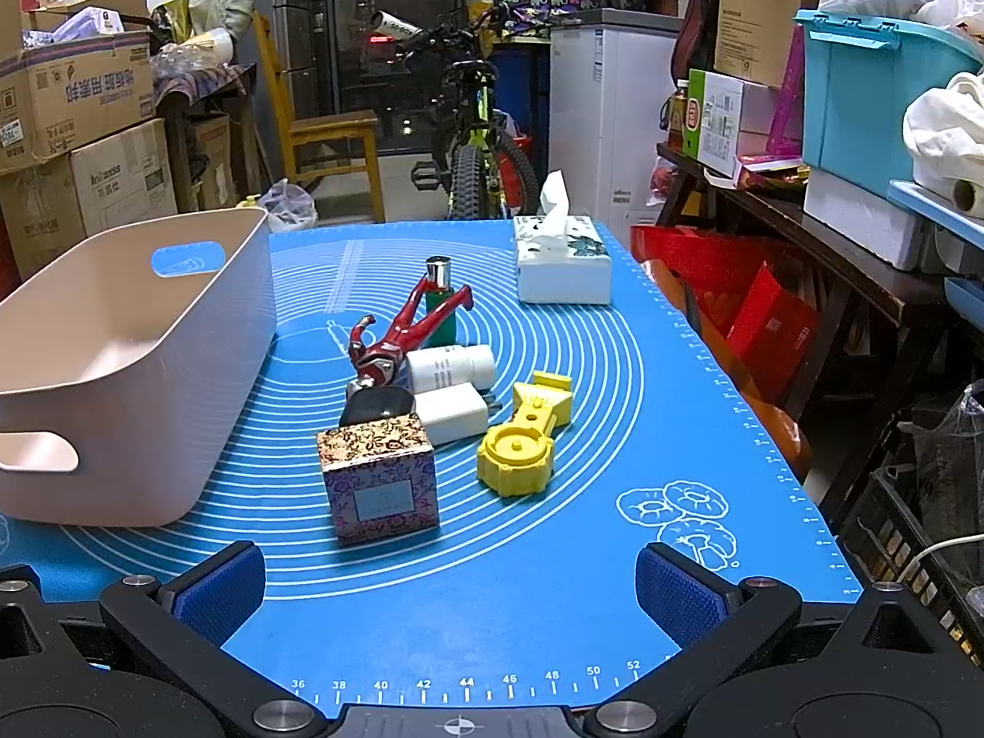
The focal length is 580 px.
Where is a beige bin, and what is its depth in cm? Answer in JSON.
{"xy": [93, 399], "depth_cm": 24.8}
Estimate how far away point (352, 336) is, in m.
0.421
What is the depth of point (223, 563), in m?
0.111
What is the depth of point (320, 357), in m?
0.482
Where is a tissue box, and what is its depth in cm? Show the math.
Location: (577, 273)
Endpoints: (516, 260), (611, 260)
Size in the image = 611 - 516 = 95 px
Real size ≈ 9.0 cm
Depth = focal length * real size / size in the image = 580 * 9.0 / 95 = 54.9 cm
